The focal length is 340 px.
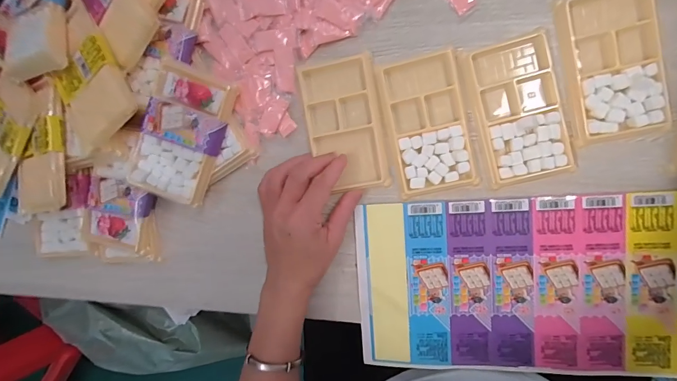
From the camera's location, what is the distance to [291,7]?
337 mm

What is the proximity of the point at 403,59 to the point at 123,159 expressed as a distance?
0.316 metres

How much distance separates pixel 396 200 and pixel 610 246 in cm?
20.3

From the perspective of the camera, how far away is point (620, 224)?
0.312m

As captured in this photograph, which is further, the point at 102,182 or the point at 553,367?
the point at 102,182

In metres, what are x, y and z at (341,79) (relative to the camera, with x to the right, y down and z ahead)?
(0.003, -0.113, 0.343)

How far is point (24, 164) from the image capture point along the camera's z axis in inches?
15.09

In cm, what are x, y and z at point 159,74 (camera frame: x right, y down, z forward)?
(-19.3, -12.5, 36.1)

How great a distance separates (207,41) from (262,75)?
0.236 feet

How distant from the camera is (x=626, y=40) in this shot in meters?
0.308

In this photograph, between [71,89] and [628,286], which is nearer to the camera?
[628,286]

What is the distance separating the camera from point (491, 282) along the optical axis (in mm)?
333

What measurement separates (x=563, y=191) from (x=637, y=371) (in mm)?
185

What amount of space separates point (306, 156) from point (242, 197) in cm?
9.4

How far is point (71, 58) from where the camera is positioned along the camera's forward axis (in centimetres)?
34.5

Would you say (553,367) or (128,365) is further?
(128,365)

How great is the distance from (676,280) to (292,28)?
43.5cm

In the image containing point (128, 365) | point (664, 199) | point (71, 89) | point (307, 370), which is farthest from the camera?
point (128, 365)

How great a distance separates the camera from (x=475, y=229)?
1.085 feet

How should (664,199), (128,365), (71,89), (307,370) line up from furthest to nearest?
(128,365) → (307,370) → (71,89) → (664,199)

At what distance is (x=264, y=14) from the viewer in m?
0.340

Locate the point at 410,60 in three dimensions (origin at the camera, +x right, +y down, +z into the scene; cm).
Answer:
(7.2, -13.1, 33.9)

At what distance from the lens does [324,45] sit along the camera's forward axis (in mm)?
343
